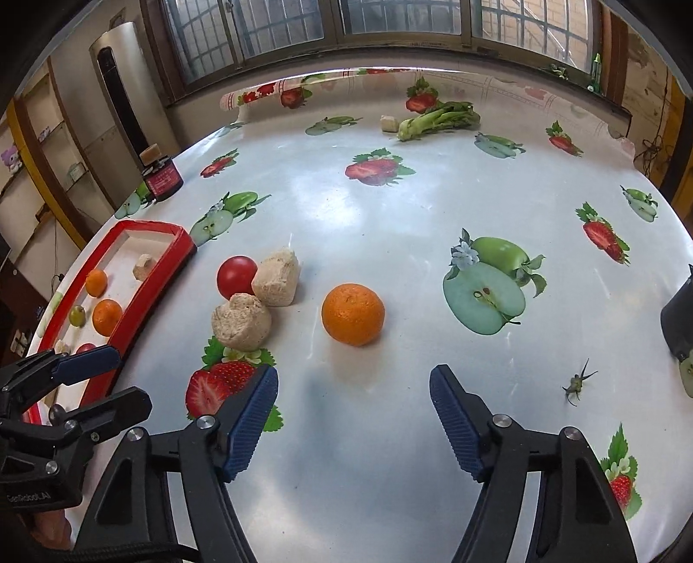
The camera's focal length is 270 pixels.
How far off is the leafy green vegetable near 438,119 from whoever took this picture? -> The depth is 0.31 metres.
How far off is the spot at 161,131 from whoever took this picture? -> The depth is 1.23 metres.
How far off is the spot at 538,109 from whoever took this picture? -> The depth is 0.30 metres.
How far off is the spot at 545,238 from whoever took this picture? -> The depth is 0.19 metres.
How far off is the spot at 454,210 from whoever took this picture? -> The depth is 0.21 metres.
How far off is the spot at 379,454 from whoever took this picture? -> The depth is 0.12 metres.
